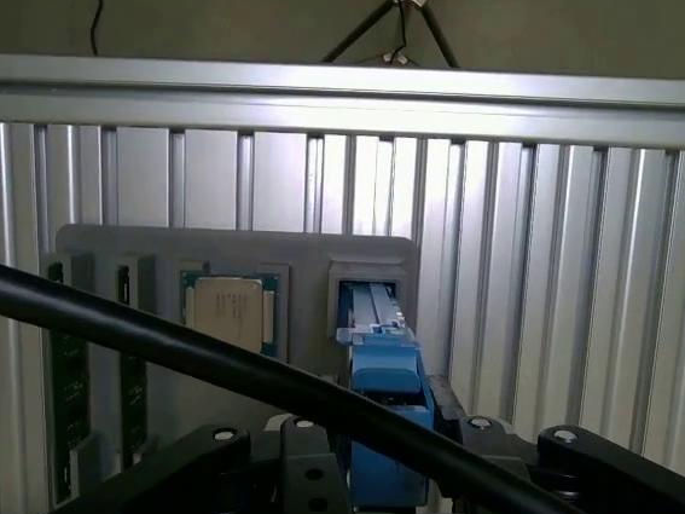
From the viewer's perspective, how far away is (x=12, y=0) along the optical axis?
1.10 meters

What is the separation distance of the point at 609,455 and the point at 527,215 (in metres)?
0.20

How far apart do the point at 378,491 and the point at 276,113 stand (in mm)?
212

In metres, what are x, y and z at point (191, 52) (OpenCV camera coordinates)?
(-0.345, -0.467, 1.091)

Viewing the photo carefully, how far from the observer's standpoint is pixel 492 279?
273 mm

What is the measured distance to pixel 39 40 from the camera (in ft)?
3.61

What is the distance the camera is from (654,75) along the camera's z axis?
43.00 inches

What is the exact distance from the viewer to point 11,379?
28.8cm

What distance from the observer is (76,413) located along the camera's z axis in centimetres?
26.9

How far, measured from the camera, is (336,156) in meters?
0.27

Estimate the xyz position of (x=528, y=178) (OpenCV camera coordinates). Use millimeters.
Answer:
(106, -45, 269)

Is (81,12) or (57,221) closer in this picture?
(57,221)

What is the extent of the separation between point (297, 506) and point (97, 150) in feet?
0.85

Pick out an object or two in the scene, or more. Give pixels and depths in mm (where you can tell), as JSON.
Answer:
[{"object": "black cable", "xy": [141, 333]}, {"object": "small square chip", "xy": [232, 312], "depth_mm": 255}, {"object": "disk", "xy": [383, 387], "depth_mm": 116}]

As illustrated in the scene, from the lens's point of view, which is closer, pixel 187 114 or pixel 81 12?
pixel 187 114

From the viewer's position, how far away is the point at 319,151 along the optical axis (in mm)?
270

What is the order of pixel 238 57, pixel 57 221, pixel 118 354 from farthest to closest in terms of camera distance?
pixel 238 57
pixel 57 221
pixel 118 354

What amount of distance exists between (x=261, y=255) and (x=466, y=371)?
0.14 meters
